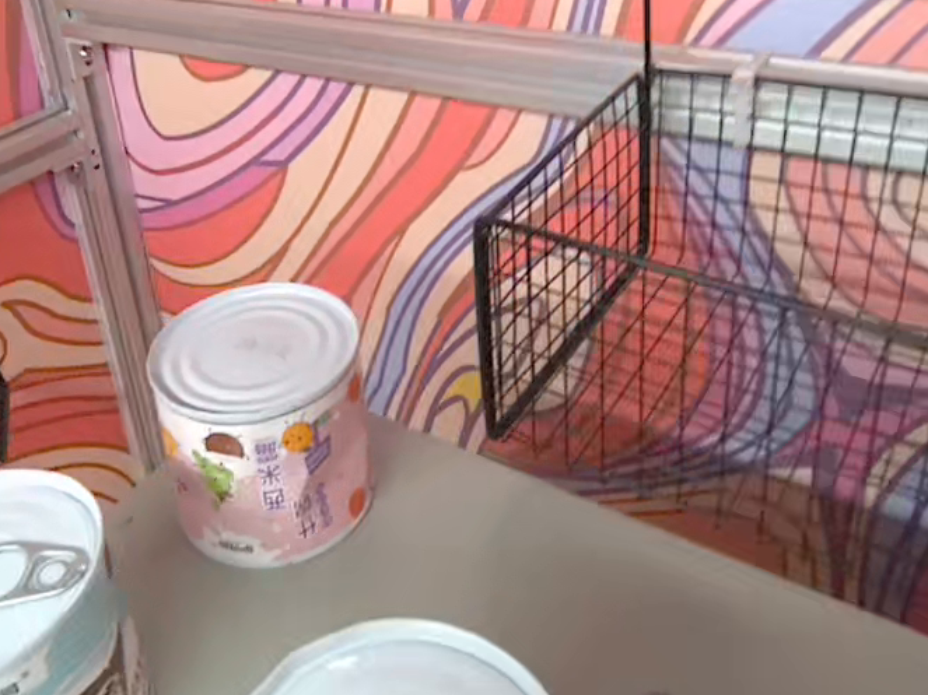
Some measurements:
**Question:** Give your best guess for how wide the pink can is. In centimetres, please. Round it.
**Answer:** 7 cm or so.

